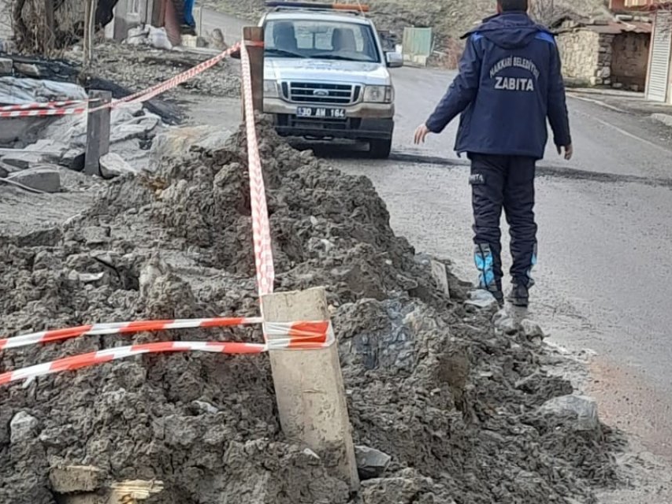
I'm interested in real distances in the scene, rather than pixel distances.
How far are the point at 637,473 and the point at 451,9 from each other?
6745cm

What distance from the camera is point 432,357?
15.5 feet

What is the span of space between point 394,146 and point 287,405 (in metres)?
13.7

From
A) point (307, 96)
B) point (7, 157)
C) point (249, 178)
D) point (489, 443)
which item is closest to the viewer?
point (489, 443)

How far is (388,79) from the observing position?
15.5 m

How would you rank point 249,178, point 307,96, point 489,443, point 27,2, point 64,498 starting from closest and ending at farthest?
point 64,498 → point 489,443 → point 249,178 → point 307,96 → point 27,2

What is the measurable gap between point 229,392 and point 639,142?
1872cm

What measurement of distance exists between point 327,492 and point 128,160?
7938 millimetres

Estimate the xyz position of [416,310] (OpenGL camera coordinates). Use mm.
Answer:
(364, -266, -5230)

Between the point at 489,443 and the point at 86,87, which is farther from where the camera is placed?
the point at 86,87

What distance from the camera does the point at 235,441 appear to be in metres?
3.47

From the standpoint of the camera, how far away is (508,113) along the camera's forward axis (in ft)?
23.5

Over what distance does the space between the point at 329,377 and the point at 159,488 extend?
652mm

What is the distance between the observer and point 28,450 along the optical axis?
340 cm

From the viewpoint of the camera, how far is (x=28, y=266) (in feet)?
16.3

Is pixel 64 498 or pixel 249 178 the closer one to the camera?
pixel 64 498

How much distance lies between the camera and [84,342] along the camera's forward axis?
392 cm

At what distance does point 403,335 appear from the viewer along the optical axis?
5.00 metres

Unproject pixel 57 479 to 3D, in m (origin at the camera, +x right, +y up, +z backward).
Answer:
(-0.78, -0.64, -3.32)

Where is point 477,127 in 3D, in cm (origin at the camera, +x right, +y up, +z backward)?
(89, 78, -725)

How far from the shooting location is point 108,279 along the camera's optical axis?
16.4 feet

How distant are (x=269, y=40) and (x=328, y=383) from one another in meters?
13.2

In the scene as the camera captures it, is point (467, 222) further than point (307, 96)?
No
